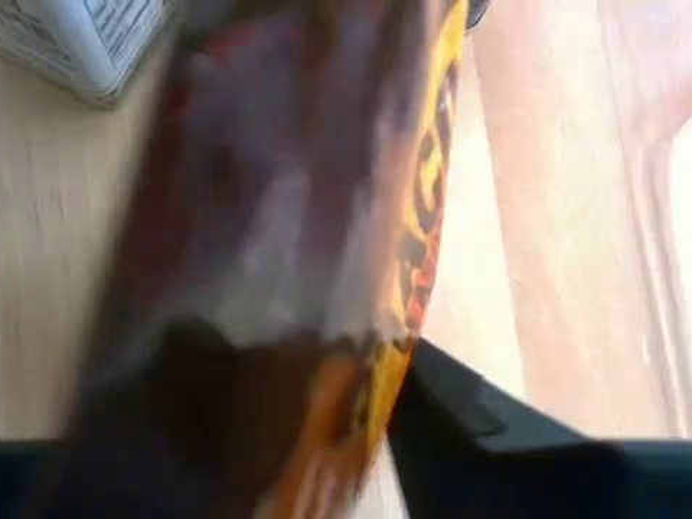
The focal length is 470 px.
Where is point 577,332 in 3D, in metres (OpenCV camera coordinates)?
(0.070, 0.022, 0.151)

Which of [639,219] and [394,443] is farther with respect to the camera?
[639,219]

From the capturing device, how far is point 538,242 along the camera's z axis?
150 mm

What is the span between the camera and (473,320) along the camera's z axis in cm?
14.3

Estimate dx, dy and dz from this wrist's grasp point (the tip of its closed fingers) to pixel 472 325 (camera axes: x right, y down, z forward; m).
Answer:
(0.038, 0.001, 0.033)

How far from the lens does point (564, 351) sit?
149 millimetres

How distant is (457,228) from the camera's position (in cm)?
14.4

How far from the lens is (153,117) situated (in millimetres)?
125

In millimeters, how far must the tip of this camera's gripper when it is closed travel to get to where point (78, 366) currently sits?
70

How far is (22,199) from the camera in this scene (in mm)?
115

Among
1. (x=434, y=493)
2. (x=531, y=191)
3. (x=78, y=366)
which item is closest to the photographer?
(x=434, y=493)

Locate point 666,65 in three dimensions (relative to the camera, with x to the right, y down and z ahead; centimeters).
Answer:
(10.8, -6.6, 16.9)

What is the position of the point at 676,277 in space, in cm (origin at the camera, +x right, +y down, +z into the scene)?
(10.6, 0.6, 16.1)

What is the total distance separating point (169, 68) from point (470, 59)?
92 mm

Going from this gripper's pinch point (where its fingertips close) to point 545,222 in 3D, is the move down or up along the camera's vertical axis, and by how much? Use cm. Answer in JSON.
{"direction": "up", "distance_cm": 3.0}

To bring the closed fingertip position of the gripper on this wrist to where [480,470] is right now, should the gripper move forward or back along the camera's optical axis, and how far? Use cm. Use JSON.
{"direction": "back", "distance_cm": 4.9}

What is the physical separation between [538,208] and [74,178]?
13.7 cm

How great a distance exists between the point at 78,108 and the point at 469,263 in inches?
4.71

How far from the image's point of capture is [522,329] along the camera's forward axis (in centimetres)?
14.7

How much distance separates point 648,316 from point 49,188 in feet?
0.599

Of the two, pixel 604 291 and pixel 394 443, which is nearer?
pixel 394 443

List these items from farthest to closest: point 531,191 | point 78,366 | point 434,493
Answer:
point 531,191 → point 78,366 → point 434,493

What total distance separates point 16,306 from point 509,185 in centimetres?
14.5

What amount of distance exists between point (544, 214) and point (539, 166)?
1.5 cm

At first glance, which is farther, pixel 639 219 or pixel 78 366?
pixel 639 219

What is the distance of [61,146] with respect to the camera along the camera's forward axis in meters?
0.118

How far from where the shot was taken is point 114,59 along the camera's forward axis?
0.103 m
